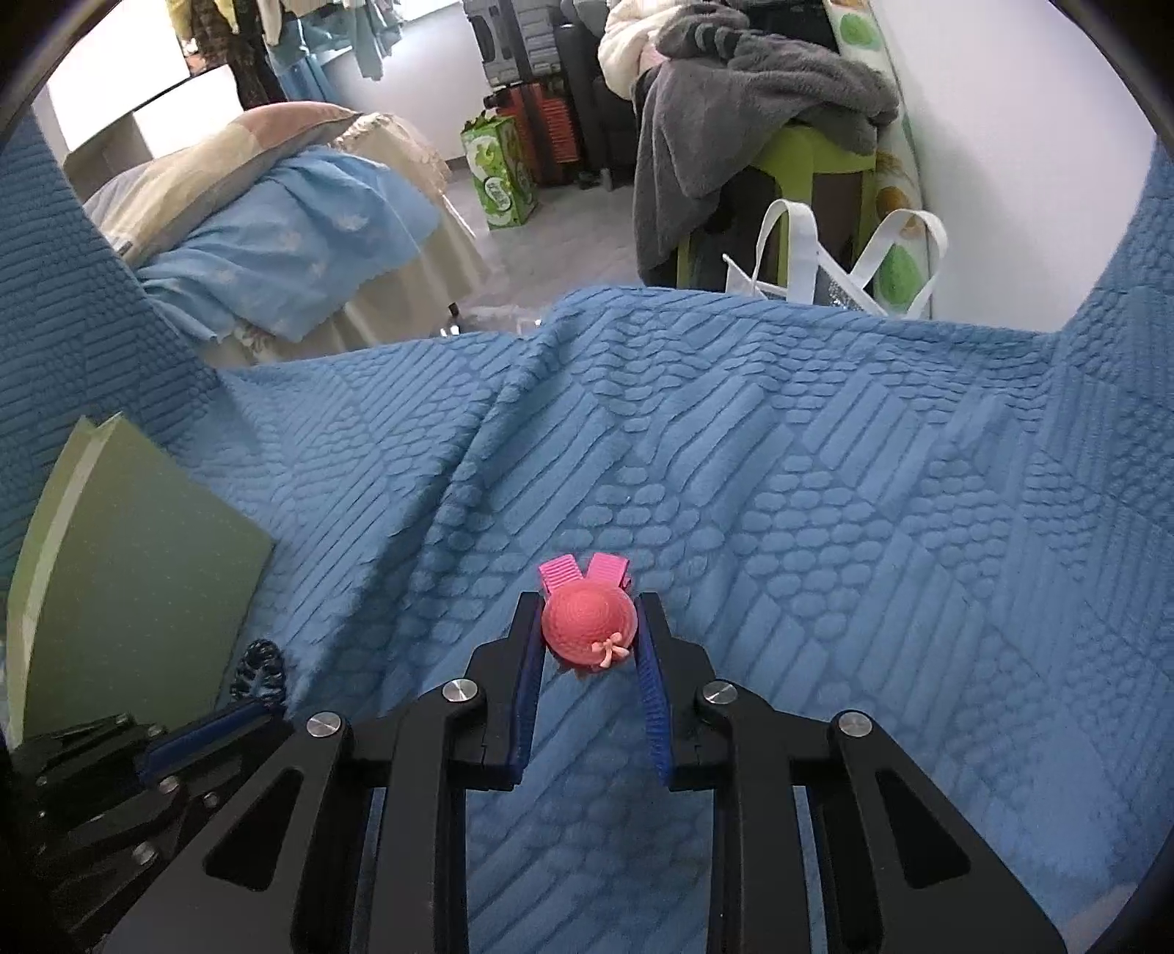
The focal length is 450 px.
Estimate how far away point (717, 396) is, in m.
0.191
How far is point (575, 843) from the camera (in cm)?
11.1
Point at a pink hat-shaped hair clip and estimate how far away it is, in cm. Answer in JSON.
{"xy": [588, 621], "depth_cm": 10.9}
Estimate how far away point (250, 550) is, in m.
0.179
